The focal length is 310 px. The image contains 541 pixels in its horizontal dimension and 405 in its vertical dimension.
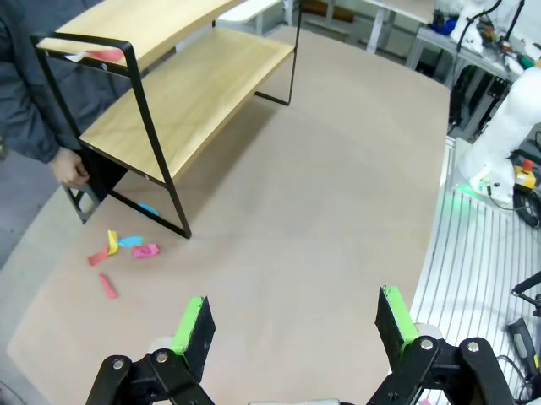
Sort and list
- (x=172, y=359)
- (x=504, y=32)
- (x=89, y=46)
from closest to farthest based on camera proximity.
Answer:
(x=172, y=359)
(x=89, y=46)
(x=504, y=32)

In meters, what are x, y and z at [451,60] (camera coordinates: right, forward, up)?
(1.434, 2.000, 1.199)

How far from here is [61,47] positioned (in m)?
0.250

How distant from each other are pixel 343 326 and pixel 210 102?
0.413m

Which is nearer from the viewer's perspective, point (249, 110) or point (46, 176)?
point (249, 110)

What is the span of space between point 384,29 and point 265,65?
2.742m

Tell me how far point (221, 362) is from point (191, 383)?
1.250ft

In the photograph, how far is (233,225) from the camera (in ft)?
1.756

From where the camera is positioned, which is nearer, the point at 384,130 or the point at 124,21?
the point at 124,21

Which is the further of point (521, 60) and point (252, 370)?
point (521, 60)

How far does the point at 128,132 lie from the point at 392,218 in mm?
490

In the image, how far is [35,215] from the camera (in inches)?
55.18

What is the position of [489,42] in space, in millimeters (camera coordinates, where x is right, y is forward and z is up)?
(1481, 1527, 1146)

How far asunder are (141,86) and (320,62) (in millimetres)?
700

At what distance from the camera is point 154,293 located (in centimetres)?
46.1

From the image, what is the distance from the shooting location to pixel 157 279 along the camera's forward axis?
0.474 metres

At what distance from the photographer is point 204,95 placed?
47.1 cm

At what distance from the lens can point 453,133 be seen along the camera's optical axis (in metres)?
1.885

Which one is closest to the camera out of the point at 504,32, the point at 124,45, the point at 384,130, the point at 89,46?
the point at 124,45

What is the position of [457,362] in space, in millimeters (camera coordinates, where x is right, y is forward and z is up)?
(64, 84, -54)

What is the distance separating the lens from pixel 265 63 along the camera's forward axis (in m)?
0.529

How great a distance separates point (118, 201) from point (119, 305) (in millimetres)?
207

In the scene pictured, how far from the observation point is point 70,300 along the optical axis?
1.425 feet
